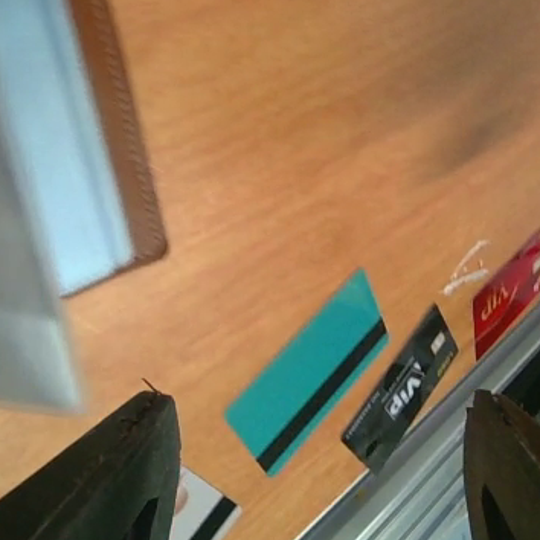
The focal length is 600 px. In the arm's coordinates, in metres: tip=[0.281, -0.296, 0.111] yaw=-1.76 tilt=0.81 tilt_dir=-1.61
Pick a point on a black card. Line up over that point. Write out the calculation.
Black card: at (374, 432)
Going straight down, the gripper lands at: (69, 257)
Error right in the image ≈ 0.143 m
Error up in the image ≈ -0.147 m
Image right, in the arm's axes = (cos(yaw), sin(yaw)) = (cos(-1.76), sin(-1.76)) = (-0.188, -0.982)
Image up, in the arm's axes = (-sin(yaw), cos(yaw)) = (0.982, -0.188)
Move = error right · image right + error up · image up = 0.143 · (-0.188, -0.982) + (-0.147) · (0.982, -0.188) = (-0.171, -0.113) m
Goal = tip + move = (0.281, -0.296) + (-0.171, -0.113) = (0.110, -0.409) m
Length of the move = √((-0.171)² + (-0.113)²) = 0.205 m
Already lined up (within 0.02 m)? 0.205 ≥ 0.02, so no
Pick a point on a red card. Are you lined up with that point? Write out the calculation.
Red card: at (513, 287)
Going straight down, the gripper lands at: (69, 257)
Error right in the image ≈ 0.274 m
Error up in the image ≈ -0.108 m
Image right, in the arm's axes = (cos(yaw), sin(yaw)) = (cos(-1.76), sin(-1.76)) = (-0.188, -0.982)
Image up, in the arm's axes = (-sin(yaw), cos(yaw)) = (0.982, -0.188)
Move = error right · image right + error up · image up = 0.274 · (-0.188, -0.982) + (-0.108) · (0.982, -0.188) = (-0.158, -0.249) m
Goal = tip + move = (0.281, -0.296) + (-0.158, -0.249) = (0.123, -0.545) m
Length of the move = √((-0.158)² + (-0.249)²) = 0.295 m
Lined up (within 0.02 m)? 0.295 ≥ 0.02, so no
